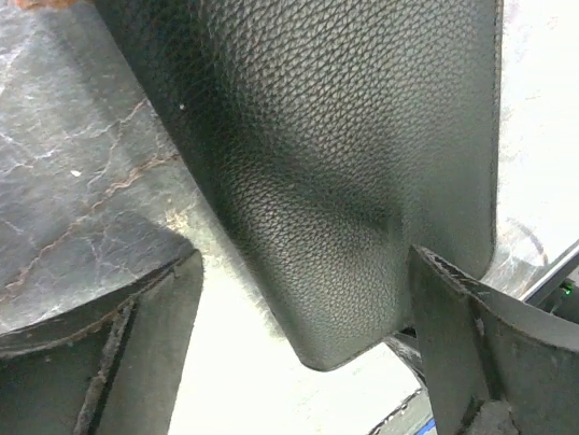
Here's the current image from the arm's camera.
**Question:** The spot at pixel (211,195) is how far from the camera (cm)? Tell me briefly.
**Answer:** 13.2 cm from the camera.

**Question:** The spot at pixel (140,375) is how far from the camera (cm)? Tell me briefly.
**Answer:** 10.3 cm from the camera.

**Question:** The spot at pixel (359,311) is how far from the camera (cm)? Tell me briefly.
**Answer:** 17.7 cm from the camera.

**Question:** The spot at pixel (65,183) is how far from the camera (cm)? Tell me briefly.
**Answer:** 11.8 cm from the camera.

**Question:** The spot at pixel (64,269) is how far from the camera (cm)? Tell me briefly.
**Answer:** 12.7 cm from the camera.

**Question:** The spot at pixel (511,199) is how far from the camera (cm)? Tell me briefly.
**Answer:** 29.7 cm from the camera.

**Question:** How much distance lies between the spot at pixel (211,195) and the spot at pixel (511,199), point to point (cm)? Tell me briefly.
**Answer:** About 24.8 cm.

